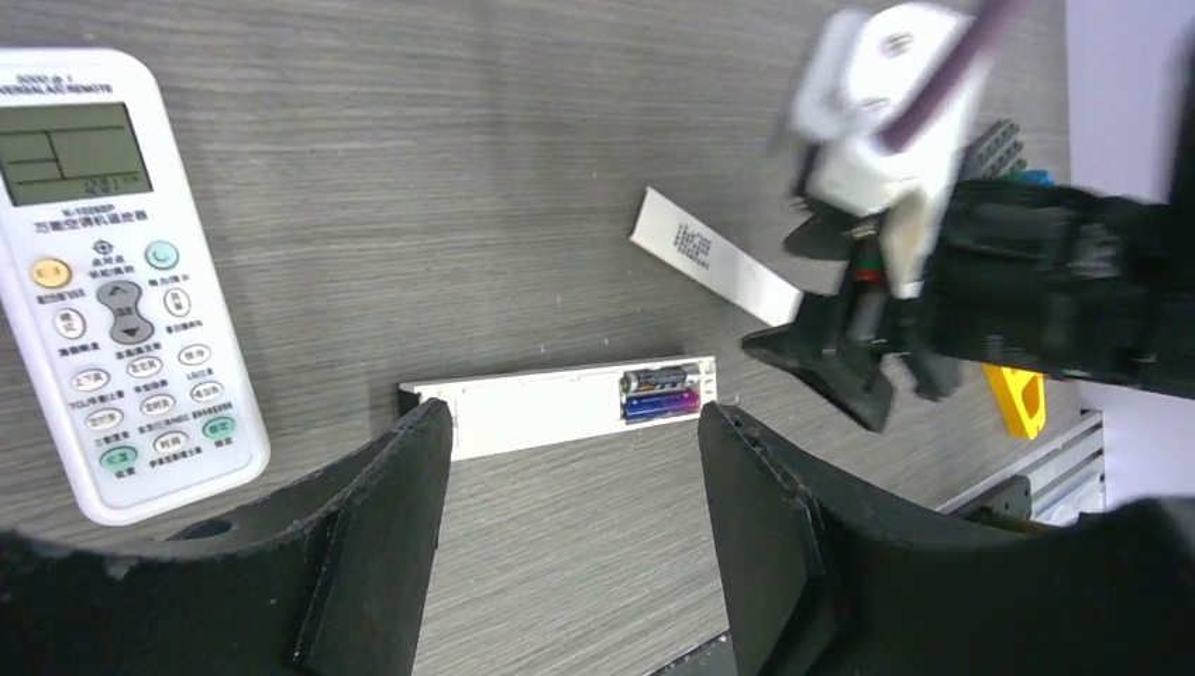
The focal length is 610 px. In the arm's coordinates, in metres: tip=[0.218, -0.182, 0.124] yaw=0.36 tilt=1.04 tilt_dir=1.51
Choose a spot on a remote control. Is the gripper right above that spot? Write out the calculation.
Remote control: pixel (110, 285)
Spot straight below the gripper: (427, 394)
Offset right in the picture: about -0.099 m
Offset up in the picture: about 0.034 m
Picture right, in the arm's axes = (cos(yaw), sin(yaw)) = (cos(0.36), sin(0.36)) = (0.936, 0.352)
Picture up, in the arm's axes = (-sin(yaw), cos(yaw)) = (-0.352, 0.936)
Move = offset right * picture right + offset up * picture up = -0.099 * (0.936, 0.352) + 0.034 * (-0.352, 0.936) = (-0.105, -0.003) m
Target = tip + move = (0.218, -0.182) + (-0.105, -0.003) = (0.113, -0.185) m
Distance to move = sqrt((-0.105)^2 + (-0.003)^2) = 0.105 m
Lined up (within 0.02 m)? 0.105 >= 0.02, so no
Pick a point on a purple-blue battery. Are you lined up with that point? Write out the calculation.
Purple-blue battery: pixel (644, 407)
Spot straight below the gripper: (427, 394)
Offset right in the picture: about 0.092 m
Offset up in the picture: about -0.008 m
Picture right, in the arm's axes = (cos(yaw), sin(yaw)) = (cos(0.36), sin(0.36)) = (0.936, 0.352)
Picture up, in the arm's axes = (-sin(yaw), cos(yaw)) = (-0.352, 0.936)
Move = offset right * picture right + offset up * picture up = 0.092 * (0.936, 0.352) + (-0.008) * (-0.352, 0.936) = (0.089, 0.025) m
Target = tip + move = (0.218, -0.182) + (0.089, 0.025) = (0.307, -0.157) m
Distance to move = sqrt(0.089^2 + 0.025^2) = 0.092 m
Lined up (within 0.02 m)? 0.092 >= 0.02, so no
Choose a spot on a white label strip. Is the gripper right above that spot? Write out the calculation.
White label strip: pixel (674, 235)
Spot straight below the gripper: (427, 394)
Offset right in the picture: about 0.125 m
Offset up in the picture: about 0.077 m
Picture right, in the arm's axes = (cos(yaw), sin(yaw)) = (cos(0.36), sin(0.36)) = (0.936, 0.352)
Picture up, in the arm's axes = (-sin(yaw), cos(yaw)) = (-0.352, 0.936)
Move = offset right * picture right + offset up * picture up = 0.125 * (0.936, 0.352) + 0.077 * (-0.352, 0.936) = (0.090, 0.116) m
Target = tip + move = (0.218, -0.182) + (0.090, 0.116) = (0.308, -0.066) m
Distance to move = sqrt(0.090^2 + 0.116^2) = 0.147 m
Lined up (within 0.02 m)? 0.147 >= 0.02, so no
